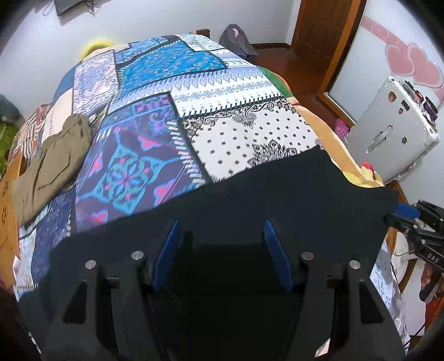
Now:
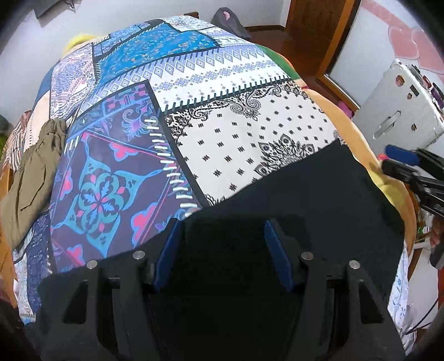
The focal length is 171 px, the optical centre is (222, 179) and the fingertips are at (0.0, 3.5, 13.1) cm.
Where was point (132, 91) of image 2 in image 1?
[157, 99]
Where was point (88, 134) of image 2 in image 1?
[119, 128]
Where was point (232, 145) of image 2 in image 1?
[232, 144]
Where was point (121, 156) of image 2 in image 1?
[147, 147]
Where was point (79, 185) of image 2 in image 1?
[109, 165]
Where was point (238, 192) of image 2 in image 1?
[234, 175]
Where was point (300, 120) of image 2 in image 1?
[287, 130]
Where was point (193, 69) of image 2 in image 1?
[205, 85]
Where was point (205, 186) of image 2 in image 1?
[211, 170]
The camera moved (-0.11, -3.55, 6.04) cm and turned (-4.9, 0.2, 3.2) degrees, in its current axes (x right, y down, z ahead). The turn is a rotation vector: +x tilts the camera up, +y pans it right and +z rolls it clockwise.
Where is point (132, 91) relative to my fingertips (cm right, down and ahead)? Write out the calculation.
Same point in image 1: (157, 99)
Lens distortion: too large to triangulate
Depth by eye: about 18.8 cm
Right of the camera: about -12.4 cm
Down from the camera: about -12.0 cm
Offset = (right, down, depth) - fingertips = (-12.4, -12.0, 18.8) - (0.0, 3.5, 13.1) = (-12.4, -15.5, 5.7) cm
Is that point where the fingertips would close? no
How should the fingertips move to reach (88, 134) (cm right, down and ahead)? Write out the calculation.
Same point in image 1: (119, 128)
Lens distortion: too large to triangulate
Depth by eye: about 16.2 cm
Right of the camera: about -17.2 cm
Down from the camera: about -5.7 cm
Offset = (right, down, depth) - fingertips = (-17.2, -5.7, 16.2) - (0.0, 3.5, 13.1) = (-17.2, -9.2, 3.1) cm
Is that point where the fingertips would close? no
